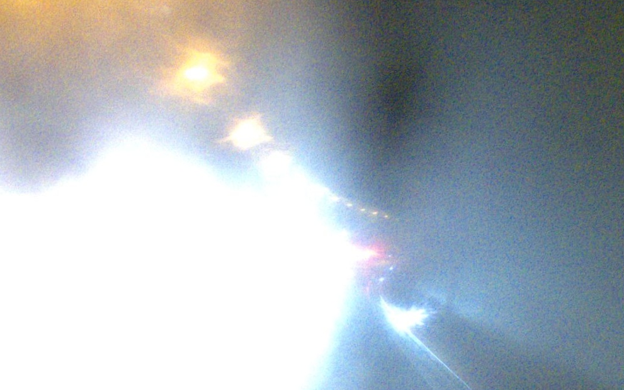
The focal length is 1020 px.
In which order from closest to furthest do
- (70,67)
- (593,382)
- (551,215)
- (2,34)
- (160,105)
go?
1. (593,382)
2. (551,215)
3. (2,34)
4. (70,67)
5. (160,105)

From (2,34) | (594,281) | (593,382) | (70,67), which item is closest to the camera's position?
(593,382)

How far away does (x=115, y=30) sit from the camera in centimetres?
1748

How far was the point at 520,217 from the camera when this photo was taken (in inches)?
633

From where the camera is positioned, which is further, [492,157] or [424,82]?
[424,82]

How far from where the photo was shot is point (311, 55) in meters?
19.7

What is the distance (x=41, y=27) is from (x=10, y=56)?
5.56 feet

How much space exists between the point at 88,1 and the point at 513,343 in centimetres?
801

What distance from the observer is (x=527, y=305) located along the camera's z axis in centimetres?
1488

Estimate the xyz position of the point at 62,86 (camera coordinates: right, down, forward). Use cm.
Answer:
(-533, -220, 2191)

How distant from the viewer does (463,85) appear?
18970 mm

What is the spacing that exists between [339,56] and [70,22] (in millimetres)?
5268

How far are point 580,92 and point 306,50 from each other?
26.2 ft

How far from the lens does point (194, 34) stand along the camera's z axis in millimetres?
17845

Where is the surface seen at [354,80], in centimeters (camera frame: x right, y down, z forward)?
(93, -238, 2239)

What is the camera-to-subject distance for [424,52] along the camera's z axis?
19.1 m

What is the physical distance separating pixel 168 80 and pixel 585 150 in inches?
498

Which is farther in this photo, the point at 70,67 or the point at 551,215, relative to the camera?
the point at 70,67

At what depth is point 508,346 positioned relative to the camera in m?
15.1

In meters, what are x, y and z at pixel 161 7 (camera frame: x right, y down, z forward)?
(-2.23, -2.64, 15.26)

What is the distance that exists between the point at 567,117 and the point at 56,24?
8667 millimetres

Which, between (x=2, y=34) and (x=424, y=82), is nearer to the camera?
(x=2, y=34)

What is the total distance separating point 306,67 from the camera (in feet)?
68.1
